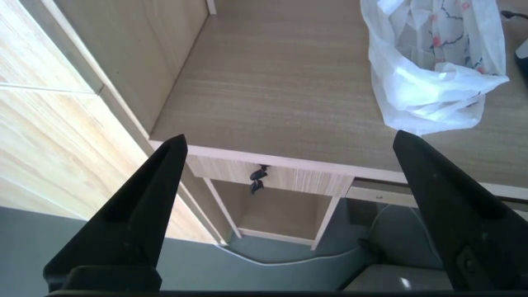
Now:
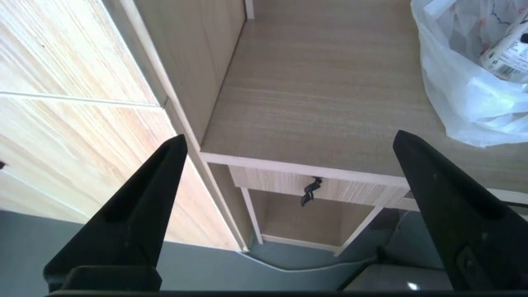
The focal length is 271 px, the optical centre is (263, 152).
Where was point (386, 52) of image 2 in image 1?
[339, 46]
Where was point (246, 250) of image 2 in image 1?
[224, 243]
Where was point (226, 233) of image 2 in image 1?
[198, 225]
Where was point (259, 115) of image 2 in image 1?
[209, 105]
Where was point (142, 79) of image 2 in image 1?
[70, 66]
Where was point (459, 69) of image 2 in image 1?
[388, 59]
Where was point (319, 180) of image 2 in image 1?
[264, 167]
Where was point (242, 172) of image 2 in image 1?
[196, 160]
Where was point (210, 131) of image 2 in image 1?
[161, 120]
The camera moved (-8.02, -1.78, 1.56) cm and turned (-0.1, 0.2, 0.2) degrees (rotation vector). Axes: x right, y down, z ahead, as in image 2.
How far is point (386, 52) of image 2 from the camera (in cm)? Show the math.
In image 1: (339, 46)
Lens distortion: small
With the camera's turn undone = (339, 46) rotated by (0.1, -0.2, -0.2) degrees = (338, 45)
Shift in x = 338 - 386 = -48 px
Pixels from centre = 338 - 263 = 75 px
Depth = (focal length · move right - pixels from centre · move ahead) / shift = (271 · (-8.02) - 75 · 1.56) / (-48) = (-2173.42 - 117) / (-48) = -2290.42 / (-48) = 47.7 cm
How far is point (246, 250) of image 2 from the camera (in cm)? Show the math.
In image 1: (224, 243)
Lens distortion: small
With the camera's turn undone = (224, 243) rotated by (0.1, -0.2, -0.2) degrees = (223, 243)
Shift in x = 223 - 246 = -23 px
Pixels from centre = 223 - 263 = -40 px
Depth = (focal length · move right - pixels from centre · move ahead) / shift = (271 · (-8.02) - (-40) · 1.56) / (-23) = (-2173.42 - (-62.4)) / (-23) = -2111.02 / (-23) = 91.8 cm
